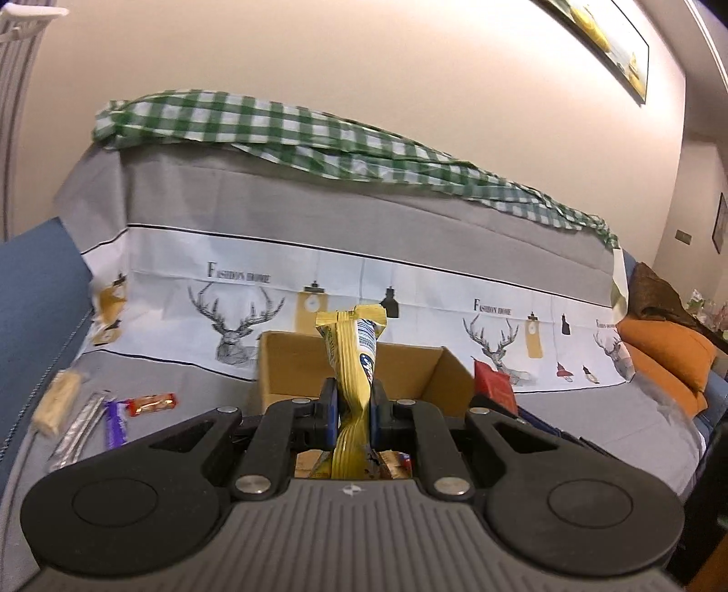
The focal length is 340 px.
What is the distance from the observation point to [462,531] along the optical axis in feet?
0.160

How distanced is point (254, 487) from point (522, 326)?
0.929 meters

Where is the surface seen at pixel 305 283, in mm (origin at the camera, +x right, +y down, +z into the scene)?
(-100, -44, 676)

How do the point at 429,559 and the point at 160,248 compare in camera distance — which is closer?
the point at 429,559

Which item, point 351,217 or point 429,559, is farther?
point 351,217

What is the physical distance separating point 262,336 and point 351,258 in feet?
1.133

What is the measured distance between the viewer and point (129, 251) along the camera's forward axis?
0.518m

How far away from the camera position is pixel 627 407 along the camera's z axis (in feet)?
2.373

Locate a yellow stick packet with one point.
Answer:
(353, 364)

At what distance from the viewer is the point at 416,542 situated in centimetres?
4.7

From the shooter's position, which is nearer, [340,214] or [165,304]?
[165,304]

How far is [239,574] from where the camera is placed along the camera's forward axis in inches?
1.48

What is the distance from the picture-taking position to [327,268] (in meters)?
0.687

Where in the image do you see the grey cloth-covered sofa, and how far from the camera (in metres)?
[182,374], 0.457 metres

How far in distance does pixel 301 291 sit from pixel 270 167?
10.04 inches

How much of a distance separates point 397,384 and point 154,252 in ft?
1.631

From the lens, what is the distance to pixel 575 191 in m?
1.010

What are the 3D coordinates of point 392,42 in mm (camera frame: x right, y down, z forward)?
(98, -688, 688)

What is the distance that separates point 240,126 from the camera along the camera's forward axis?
56.1cm
